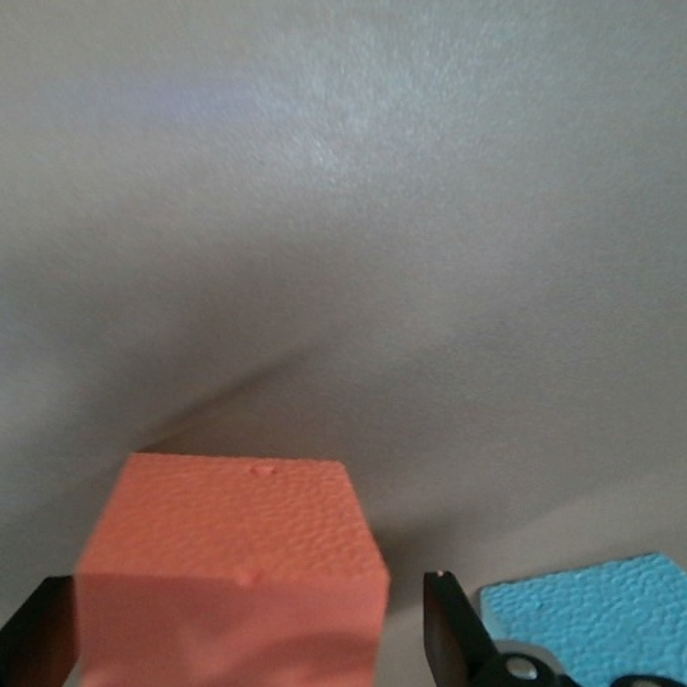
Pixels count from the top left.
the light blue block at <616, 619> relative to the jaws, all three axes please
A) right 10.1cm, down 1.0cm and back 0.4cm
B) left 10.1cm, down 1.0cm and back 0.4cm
A

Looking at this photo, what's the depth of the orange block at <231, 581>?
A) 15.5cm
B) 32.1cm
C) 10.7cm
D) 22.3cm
C

